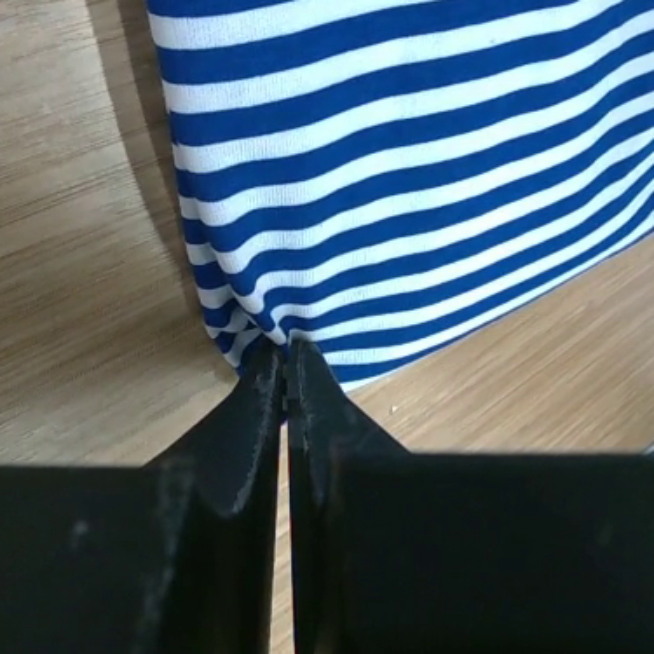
Tell me the gap between the fingertips and the striped cloth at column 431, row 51.
6.8 cm.

